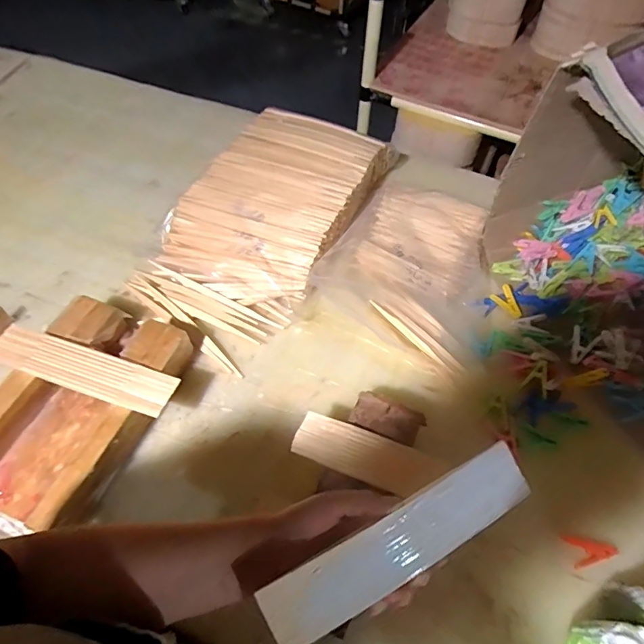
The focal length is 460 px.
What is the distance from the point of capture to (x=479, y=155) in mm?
1079

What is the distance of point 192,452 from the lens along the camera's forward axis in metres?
0.58

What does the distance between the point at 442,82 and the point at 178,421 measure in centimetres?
87.3

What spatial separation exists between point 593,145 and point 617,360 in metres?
0.32

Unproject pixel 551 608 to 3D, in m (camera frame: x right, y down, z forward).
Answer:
(0.249, 0.311, 0.495)

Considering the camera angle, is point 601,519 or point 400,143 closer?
point 601,519

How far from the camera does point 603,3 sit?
0.95m

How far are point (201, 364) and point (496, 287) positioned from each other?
47.7cm

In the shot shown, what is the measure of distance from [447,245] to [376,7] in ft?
1.58

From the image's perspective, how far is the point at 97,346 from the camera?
60.9 cm

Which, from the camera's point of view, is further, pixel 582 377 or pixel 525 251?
pixel 525 251

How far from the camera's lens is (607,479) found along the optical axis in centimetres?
56.4

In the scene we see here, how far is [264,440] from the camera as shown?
59.1cm

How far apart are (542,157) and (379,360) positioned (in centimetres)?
36.6

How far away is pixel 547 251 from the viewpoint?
738 millimetres

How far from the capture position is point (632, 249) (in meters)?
0.72

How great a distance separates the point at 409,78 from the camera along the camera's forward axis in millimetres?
986

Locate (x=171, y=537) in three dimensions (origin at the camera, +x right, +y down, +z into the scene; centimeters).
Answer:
(-12.1, 17.3, 36.5)

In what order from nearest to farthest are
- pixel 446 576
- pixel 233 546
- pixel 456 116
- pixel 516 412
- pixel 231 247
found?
pixel 233 546 → pixel 446 576 → pixel 516 412 → pixel 231 247 → pixel 456 116

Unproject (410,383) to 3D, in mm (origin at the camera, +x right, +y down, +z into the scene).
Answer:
(125, 86, 640)

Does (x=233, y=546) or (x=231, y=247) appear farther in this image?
(x=231, y=247)

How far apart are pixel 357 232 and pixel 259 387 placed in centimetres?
29.8

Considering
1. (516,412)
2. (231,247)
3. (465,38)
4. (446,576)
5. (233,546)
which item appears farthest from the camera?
(465,38)
